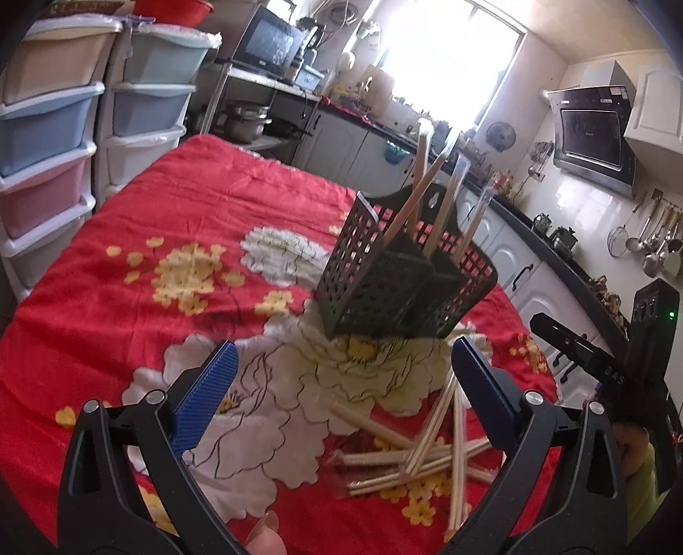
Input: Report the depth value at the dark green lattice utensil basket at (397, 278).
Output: 22 cm.
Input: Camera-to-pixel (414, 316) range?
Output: 27 cm.
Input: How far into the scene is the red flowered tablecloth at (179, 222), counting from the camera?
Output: 26 cm.
